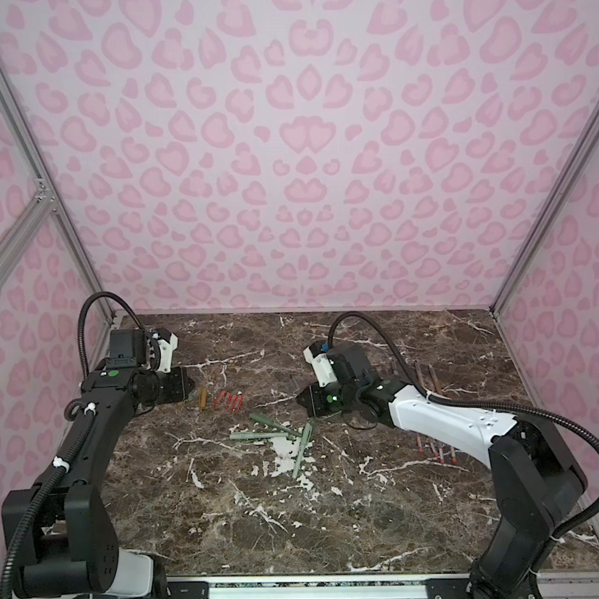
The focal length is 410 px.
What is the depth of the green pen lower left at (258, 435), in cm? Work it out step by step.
Endpoints: (229, 435), (287, 435)
Real size: about 13.7 cm
Size in pixels = 287 - 229 = 58 px
Depth = focal length * real size / size in pixels = 410 * 13.7 / 58 = 96.8 cm
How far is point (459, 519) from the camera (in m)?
0.847
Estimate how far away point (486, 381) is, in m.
1.065
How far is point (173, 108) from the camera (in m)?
0.849
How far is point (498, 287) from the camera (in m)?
1.212
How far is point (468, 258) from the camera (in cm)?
113.6
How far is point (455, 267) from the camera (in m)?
1.152
